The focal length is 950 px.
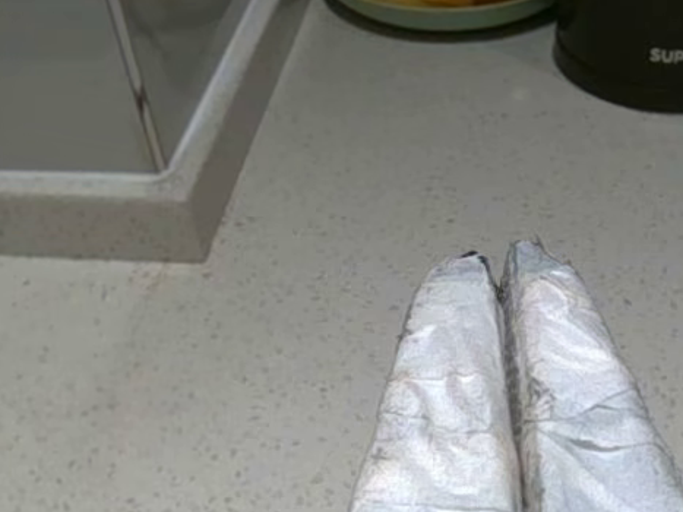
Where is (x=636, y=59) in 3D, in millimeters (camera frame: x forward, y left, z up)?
(545, -168, 111)

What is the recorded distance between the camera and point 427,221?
50.2 cm

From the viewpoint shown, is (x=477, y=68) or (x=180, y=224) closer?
(x=180, y=224)

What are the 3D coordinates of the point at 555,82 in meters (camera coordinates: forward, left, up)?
(0.592, -0.132, 0.106)

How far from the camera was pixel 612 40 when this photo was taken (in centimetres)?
55.0

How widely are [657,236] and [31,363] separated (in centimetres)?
30.9

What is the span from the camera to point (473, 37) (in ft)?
2.104

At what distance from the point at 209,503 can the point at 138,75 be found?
0.637 feet

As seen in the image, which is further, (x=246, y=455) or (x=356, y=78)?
(x=356, y=78)

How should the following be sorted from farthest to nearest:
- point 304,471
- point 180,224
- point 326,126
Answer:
1. point 326,126
2. point 180,224
3. point 304,471

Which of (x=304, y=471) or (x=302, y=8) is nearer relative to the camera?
(x=304, y=471)

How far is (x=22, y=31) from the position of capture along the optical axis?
0.437 meters

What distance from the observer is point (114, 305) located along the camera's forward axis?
475 millimetres

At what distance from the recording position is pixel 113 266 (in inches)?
19.55

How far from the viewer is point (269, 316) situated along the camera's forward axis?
459 millimetres

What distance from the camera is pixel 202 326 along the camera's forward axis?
0.458 m

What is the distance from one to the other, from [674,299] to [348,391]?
160 millimetres

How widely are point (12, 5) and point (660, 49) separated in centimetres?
33.5

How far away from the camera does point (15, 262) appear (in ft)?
1.665

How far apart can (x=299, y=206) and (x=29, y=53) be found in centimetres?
15.2

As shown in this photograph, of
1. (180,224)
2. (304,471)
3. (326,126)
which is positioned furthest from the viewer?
(326,126)

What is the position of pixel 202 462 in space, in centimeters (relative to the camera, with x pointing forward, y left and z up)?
(39.7, 5.8, -8.6)

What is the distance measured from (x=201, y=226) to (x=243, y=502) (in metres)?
0.160
